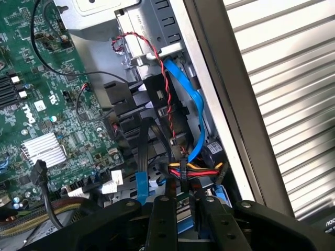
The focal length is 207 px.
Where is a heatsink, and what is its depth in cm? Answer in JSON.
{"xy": [44, 148], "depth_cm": 28.5}
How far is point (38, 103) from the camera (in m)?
0.286
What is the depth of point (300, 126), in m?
0.399
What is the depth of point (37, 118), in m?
0.288
